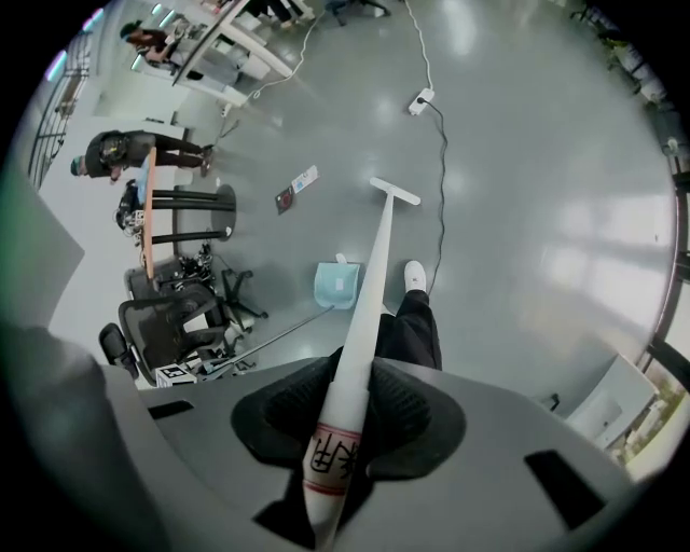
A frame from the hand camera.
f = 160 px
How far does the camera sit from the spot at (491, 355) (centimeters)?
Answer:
Approximately 70.5 centimeters.
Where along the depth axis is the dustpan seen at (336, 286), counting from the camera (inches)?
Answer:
Approximately 37.9 inches.
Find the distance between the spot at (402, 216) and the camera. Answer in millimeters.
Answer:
Approximately 779 millimeters.
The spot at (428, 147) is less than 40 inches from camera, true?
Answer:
Yes.
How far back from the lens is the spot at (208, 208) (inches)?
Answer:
Approximately 42.4 inches.
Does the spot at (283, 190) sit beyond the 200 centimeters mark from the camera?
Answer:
No.
